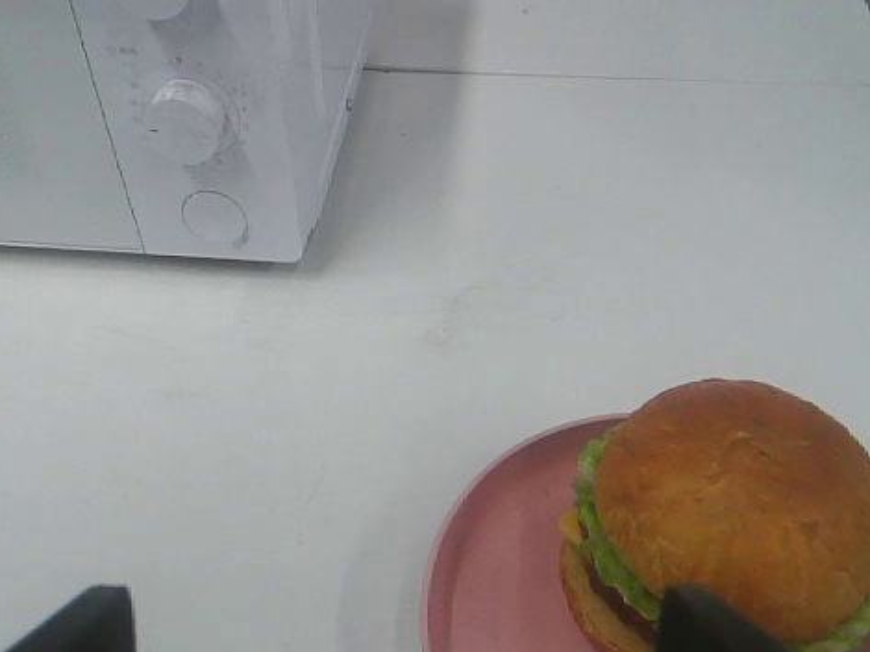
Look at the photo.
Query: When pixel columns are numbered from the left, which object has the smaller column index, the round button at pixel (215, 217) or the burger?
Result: The round button
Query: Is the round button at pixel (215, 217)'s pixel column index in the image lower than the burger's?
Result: Yes
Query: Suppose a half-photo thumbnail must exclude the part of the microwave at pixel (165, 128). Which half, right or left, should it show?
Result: Right
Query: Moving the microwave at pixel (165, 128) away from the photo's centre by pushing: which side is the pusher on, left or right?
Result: Right
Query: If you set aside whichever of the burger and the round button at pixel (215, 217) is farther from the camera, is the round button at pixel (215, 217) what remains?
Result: No
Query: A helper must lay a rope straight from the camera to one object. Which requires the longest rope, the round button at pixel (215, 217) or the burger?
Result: The round button
